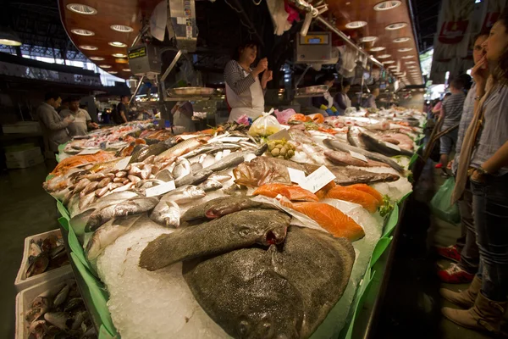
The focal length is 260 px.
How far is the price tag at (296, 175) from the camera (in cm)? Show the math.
Edge pixels: (288, 175), (305, 175)
True size ≈ 13.3 cm
Size in pixels = 305 − 288 = 17 px
Distance = focal length × true size / size in pixels = 260 × 13.3 / 17 = 203.4 cm
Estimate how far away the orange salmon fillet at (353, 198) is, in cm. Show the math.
Edge pixels: (329, 189), (379, 206)
True size ≈ 34.7 cm
Size in pixels = √((379 − 329)² + (206 − 189)²) = 53 px
Distance = focal length × true size / size in pixels = 260 × 34.7 / 53 = 170.2 cm
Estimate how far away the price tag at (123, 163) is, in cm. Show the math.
Edge pixels: (113, 167), (130, 158)
True size ≈ 20.2 cm
Size in pixels = √((130 − 113)² + (167 − 158)²) = 19 px
Distance = focal length × true size / size in pixels = 260 × 20.2 / 19 = 276.4 cm
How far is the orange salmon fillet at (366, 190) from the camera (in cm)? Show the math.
Edge pixels: (350, 185), (382, 203)
True size ≈ 25.9 cm
Size in pixels = √((382 − 350)² + (203 − 185)²) = 37 px
Distance = focal length × true size / size in pixels = 260 × 25.9 / 37 = 182.0 cm
